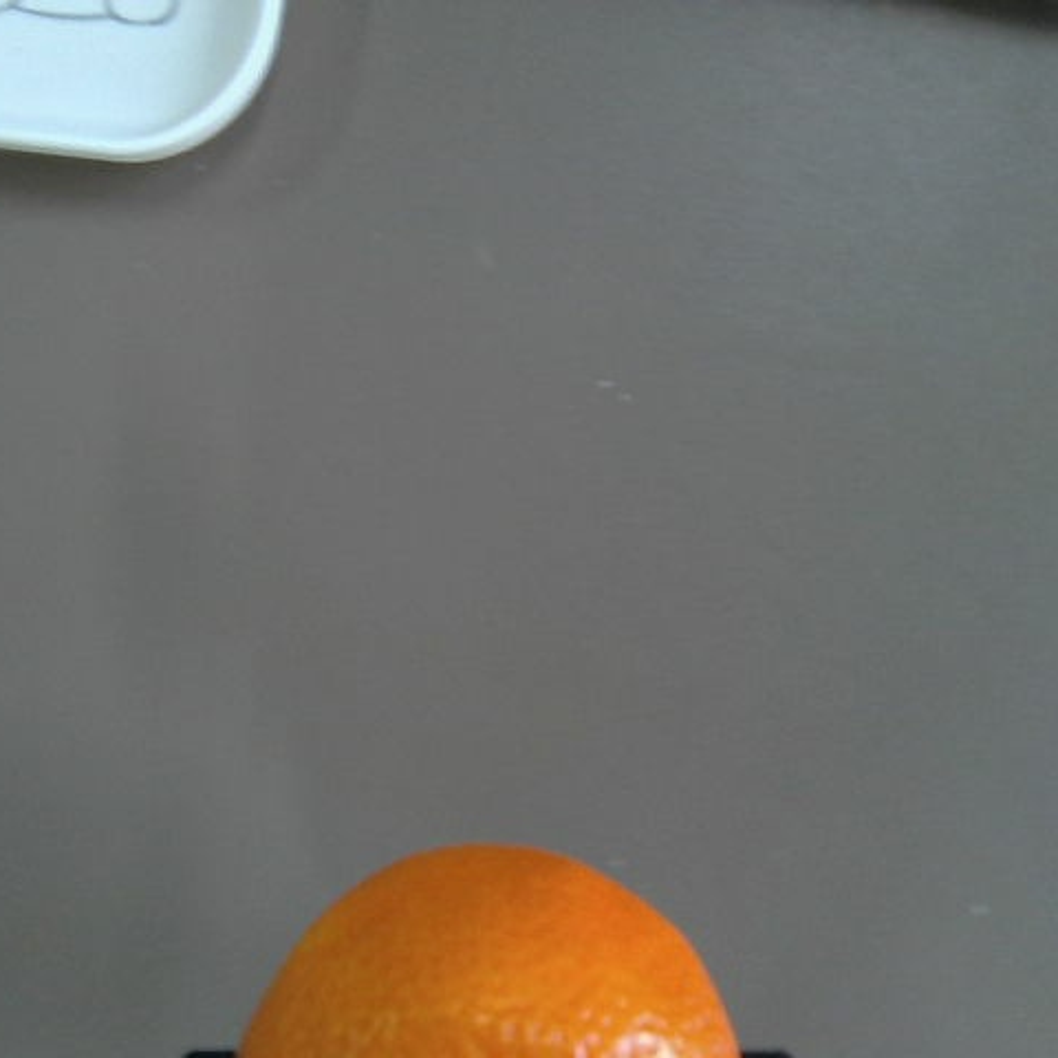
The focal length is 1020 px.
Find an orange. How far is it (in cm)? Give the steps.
Position in the image: (472, 948)
Endpoints: (294, 951), (693, 951)
Size in pixels = 693 - 294 = 399 px
Physical size ≈ 5.0 cm
Depth = focal length * physical size / size in pixels = 1020 * 5.0 / 399 = 12.8 cm
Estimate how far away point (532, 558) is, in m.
0.213
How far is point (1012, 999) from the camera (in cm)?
19.7
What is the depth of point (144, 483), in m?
0.225
